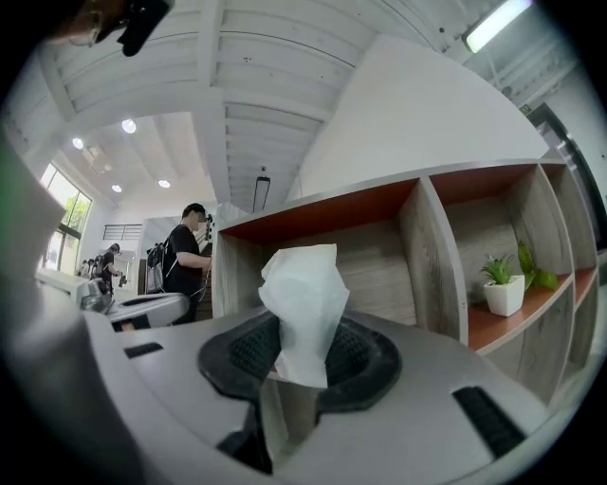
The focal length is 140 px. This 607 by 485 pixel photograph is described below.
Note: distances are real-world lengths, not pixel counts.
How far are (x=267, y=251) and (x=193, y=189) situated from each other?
408.7 cm

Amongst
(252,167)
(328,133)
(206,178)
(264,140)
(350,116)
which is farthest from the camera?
(206,178)

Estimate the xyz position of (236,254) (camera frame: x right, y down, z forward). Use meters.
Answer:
(-0.124, 0.029, 0.251)

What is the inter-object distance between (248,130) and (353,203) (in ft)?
6.307

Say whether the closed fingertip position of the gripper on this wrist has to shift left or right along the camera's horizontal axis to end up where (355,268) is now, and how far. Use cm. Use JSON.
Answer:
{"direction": "right", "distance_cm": 10.5}

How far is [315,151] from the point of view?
1619 mm

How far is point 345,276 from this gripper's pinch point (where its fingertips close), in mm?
179

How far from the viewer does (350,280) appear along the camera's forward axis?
25.6cm

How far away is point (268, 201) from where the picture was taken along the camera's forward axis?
2.994 meters

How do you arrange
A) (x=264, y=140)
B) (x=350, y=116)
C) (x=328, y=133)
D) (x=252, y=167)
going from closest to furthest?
(x=350, y=116) → (x=328, y=133) → (x=264, y=140) → (x=252, y=167)

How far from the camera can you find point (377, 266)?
0.245 meters

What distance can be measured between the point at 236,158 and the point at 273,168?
587 millimetres

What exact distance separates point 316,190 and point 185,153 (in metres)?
2.715

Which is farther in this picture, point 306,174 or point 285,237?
point 306,174

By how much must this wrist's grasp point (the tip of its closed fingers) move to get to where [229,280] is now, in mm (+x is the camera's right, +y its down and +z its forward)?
(-118, 19, 117)

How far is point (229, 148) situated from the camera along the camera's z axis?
160.4 cm

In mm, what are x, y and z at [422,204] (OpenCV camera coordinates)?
(143, -42, 140)

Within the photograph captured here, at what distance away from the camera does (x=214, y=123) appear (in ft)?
3.637

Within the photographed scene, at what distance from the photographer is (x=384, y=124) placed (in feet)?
2.232

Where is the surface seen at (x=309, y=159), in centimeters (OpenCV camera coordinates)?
(8.5, -106.5, 177.7)

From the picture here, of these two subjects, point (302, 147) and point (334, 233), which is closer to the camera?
point (334, 233)

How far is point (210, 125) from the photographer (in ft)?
3.557

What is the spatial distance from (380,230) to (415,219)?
91 mm

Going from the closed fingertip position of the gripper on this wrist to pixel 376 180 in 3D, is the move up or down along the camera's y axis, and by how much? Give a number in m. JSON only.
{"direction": "up", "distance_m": 0.120}

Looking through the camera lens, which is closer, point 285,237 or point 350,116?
point 285,237

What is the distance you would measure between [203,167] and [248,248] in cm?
336.5

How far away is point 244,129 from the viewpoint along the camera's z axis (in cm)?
140.0
